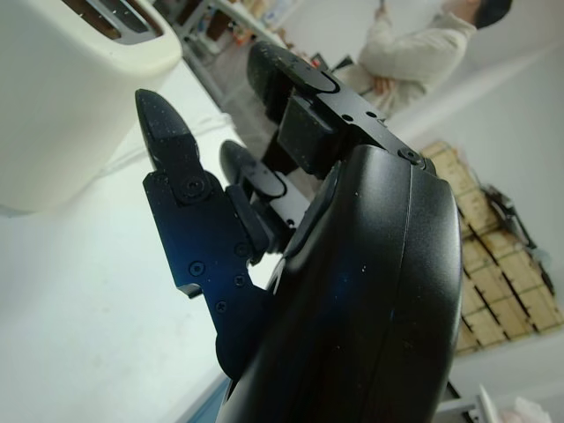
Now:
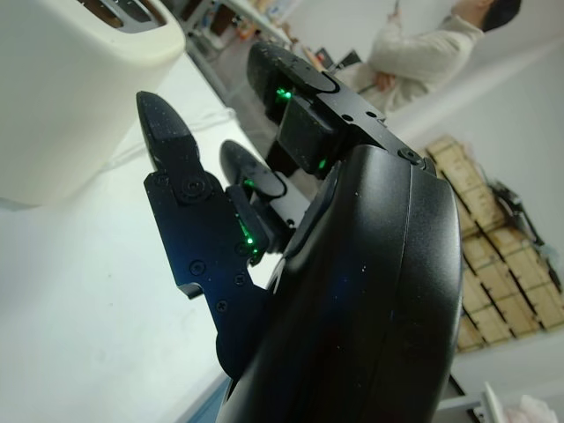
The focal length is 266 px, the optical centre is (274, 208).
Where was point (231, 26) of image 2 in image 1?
[227, 31]
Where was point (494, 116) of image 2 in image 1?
[487, 121]
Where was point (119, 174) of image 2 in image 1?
[115, 179]
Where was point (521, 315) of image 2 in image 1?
[514, 318]
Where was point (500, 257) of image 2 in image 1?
[493, 260]
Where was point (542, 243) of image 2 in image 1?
[534, 246]
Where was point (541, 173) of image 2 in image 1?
[533, 177]
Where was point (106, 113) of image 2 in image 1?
[104, 121]
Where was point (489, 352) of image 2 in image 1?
[484, 354]
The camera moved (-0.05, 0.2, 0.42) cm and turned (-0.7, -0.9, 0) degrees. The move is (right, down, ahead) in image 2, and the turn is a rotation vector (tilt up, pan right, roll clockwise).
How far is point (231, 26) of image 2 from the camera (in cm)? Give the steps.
Same point in image 1: (227, 31)
Lens distortion: small
Without the rotation = (227, 31) rotated by (0.7, 0.9, 0) degrees = (231, 27)
Disparity in y = 27 − 26 = 1 px, too small to triangulate
Estimated depth ≈ 298.1 cm
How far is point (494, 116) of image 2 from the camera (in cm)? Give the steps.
Same point in image 1: (487, 121)
Lens distortion: small
Without the rotation = (487, 121) rotated by (0.7, 0.9, 0) degrees = (495, 116)
Disparity in x = 495 − 494 = 1 px, too small to triangulate
Estimated depth ≈ 289.9 cm
